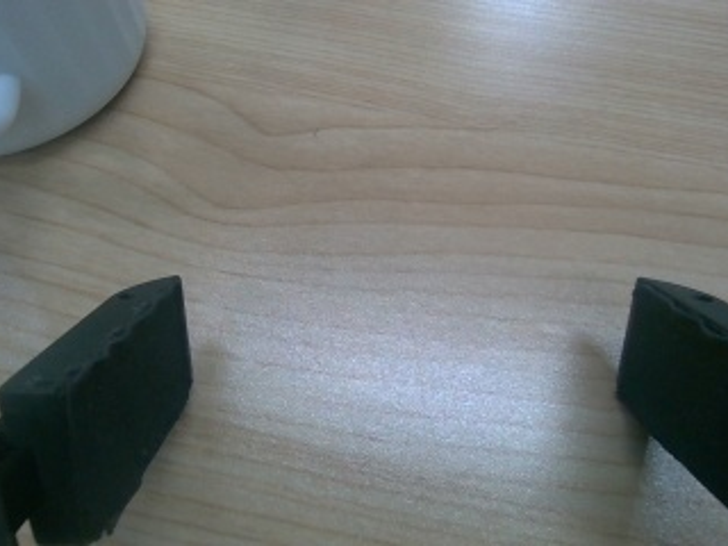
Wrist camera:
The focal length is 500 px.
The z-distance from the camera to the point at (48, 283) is 11.1 cm.
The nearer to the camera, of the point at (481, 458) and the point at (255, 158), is the point at (481, 458).
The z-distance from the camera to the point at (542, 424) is 9.8 cm.
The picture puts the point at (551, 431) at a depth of 9.8 cm.
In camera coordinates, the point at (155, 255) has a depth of 11.5 cm.
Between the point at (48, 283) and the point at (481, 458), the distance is 10.1 cm.
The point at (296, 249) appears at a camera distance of 11.6 cm.
